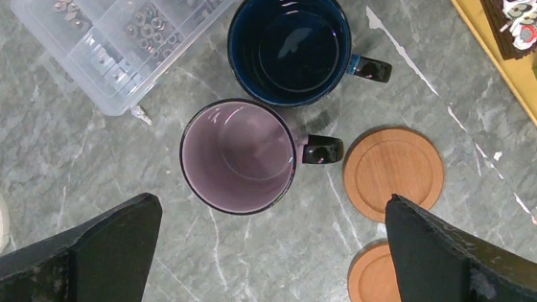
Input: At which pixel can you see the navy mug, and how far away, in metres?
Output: 289,41, 0.373 m
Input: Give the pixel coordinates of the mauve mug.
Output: 238,156
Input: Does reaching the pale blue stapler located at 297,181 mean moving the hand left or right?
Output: I can't tell, because I don't see any pale blue stapler.
